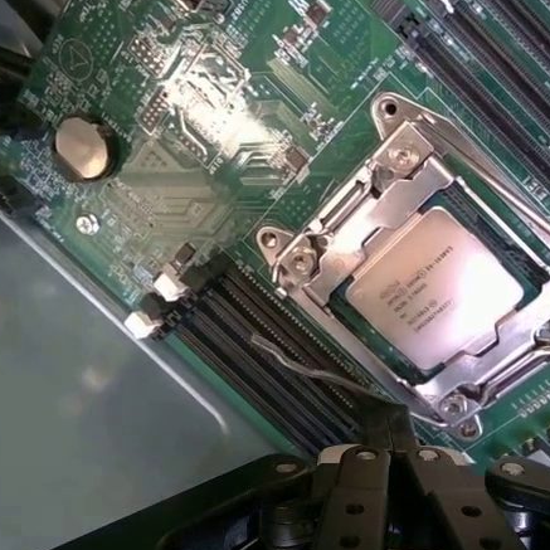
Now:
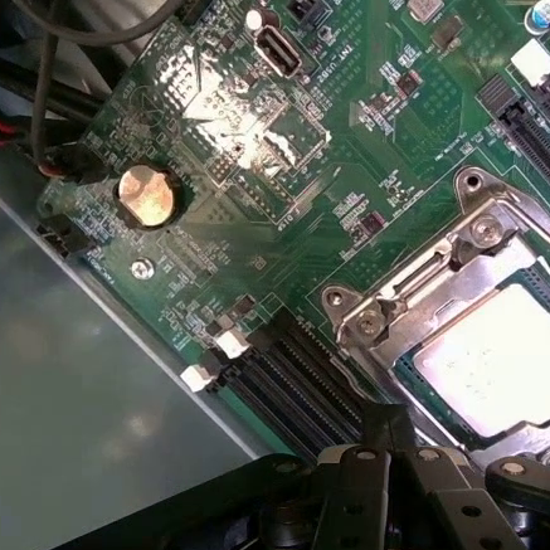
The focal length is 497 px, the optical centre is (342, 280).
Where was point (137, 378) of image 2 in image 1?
[85, 329]
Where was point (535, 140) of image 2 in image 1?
[444, 59]
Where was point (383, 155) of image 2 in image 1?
[301, 88]
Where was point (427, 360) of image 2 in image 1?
[359, 293]
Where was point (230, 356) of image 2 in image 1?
[168, 299]
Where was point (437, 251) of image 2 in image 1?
[358, 179]
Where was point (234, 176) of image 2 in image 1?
[164, 123]
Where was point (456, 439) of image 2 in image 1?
[398, 375]
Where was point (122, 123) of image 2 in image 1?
[55, 79]
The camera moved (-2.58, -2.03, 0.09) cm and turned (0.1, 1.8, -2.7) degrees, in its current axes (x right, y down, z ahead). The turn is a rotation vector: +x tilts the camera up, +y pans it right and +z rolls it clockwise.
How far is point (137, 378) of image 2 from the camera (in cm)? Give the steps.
Match in image 1: (85, 329)
Lens distortion: small
With the camera's turn undone = (85, 329) rotated by (-0.1, -1.8, 2.7) degrees = (63, 318)
Parallax in x = 63 - 137 = -74 px
Pixels from centre = 63 - 342 = -279 px
Depth = (focal length × move right - pixels from centre × move ahead) / parallax = (497 × (-2.58) - (-279) × 0.09) / (-74) = (-1282.26 - (-25.11)) / (-74) = -1257.15 / (-74) = 17.0 cm
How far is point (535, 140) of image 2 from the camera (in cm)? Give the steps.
Match in image 1: (444, 59)
Lens distortion: small
With the camera's turn undone = (444, 59) rotated by (-0.1, -1.8, 2.7) degrees = (438, 66)
Parallax in x = 438 - 535 = -97 px
Pixels from centre = 438 - 342 = 96 px
Depth = (focal length × move right - pixels from centre × move ahead) / parallax = (497 × (-2.58) - 96 × 0.09) / (-97) = (-1282.26 - 8.64) / (-97) = -1290.9 / (-97) = 13.3 cm
